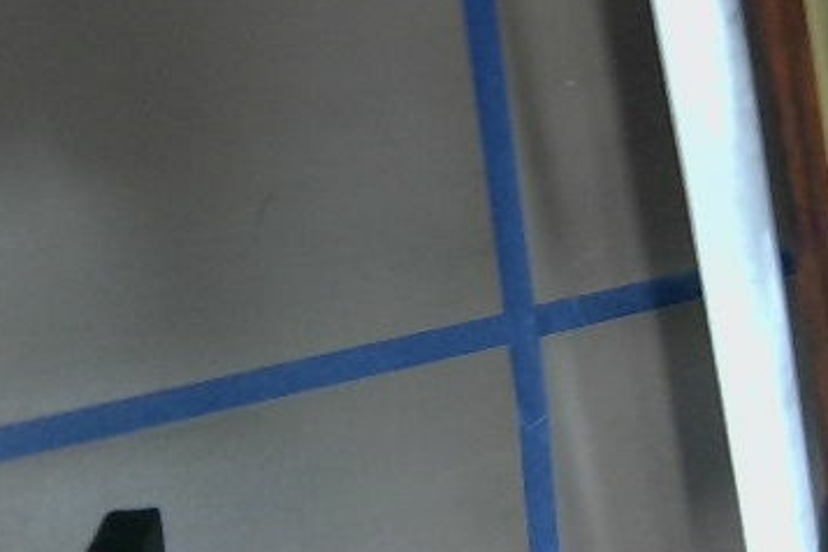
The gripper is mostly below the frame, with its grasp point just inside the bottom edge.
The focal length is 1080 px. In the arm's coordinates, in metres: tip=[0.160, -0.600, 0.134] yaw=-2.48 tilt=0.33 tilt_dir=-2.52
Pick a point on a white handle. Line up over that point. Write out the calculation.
White handle: at (724, 228)
Where the gripper would land: (278, 290)
Error right in the image ≈ 0.043 m
Error up in the image ≈ 0.041 m
Image right, in the arm's axes = (cos(yaw), sin(yaw)) = (cos(-2.48), sin(-2.48)) = (-0.789, -0.614)
Image up, in the arm's axes = (-sin(yaw), cos(yaw)) = (0.614, -0.789)
Move = error right * image right + error up * image up = 0.043 * (-0.789, -0.614) + 0.041 * (0.614, -0.789) = (-0.009, -0.059) m
Goal = tip + move = (0.160, -0.600) + (-0.009, -0.059) = (0.151, -0.659) m
Length of the move = sqrt((-0.009)^2 + (-0.059)^2) = 0.060 m
Lined up before moving (within 0.02 m)? 0.060 >= 0.02, so no
